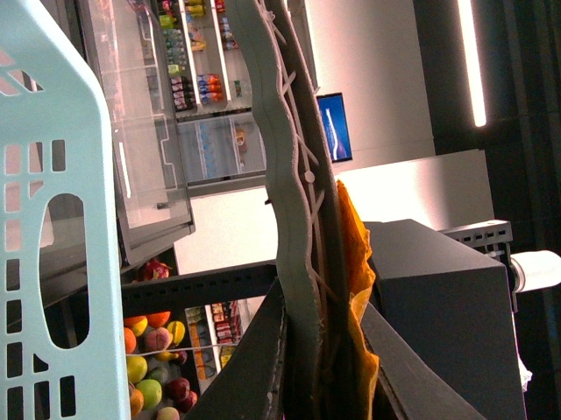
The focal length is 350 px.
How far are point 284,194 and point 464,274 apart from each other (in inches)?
11.05

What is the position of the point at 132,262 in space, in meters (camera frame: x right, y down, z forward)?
(-0.331, 0.109, 0.781)

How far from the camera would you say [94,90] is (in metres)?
0.238

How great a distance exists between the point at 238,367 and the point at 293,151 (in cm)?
4.6

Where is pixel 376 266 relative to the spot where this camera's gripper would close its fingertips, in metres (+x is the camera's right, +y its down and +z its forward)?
(0.091, 0.034, 0.261)

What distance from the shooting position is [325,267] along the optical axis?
8.0 centimetres

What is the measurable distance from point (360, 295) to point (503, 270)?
11.07 inches

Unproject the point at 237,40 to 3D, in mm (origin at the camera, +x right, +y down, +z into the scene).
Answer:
(-11, -43, 87)

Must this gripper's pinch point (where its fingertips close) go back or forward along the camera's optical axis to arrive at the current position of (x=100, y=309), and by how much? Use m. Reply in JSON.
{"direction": "forward", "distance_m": 0.128}

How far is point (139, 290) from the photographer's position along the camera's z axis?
2.233 feet

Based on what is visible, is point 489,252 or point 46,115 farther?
point 489,252

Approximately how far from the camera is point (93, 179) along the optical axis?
237mm

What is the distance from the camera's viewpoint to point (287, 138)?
3.15 inches

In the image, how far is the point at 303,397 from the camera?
0.072 meters

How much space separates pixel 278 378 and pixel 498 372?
31.8 cm

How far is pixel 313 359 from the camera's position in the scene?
7.1 cm

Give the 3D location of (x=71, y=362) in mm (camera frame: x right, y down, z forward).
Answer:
(-139, 100, 230)

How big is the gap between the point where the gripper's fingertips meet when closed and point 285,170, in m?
0.039

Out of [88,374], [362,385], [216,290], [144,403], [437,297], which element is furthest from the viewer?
[144,403]

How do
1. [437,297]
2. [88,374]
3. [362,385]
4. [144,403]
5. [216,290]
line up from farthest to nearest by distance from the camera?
[144,403]
[216,290]
[437,297]
[88,374]
[362,385]

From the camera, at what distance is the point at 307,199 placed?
7.8cm

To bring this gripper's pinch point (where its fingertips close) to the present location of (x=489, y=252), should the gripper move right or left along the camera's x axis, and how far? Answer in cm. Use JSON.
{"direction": "right", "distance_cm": 43.8}

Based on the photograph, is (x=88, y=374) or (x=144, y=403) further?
(x=144, y=403)

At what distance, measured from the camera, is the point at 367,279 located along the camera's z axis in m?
0.079

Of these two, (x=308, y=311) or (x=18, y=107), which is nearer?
(x=308, y=311)

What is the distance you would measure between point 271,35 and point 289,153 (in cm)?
3.0
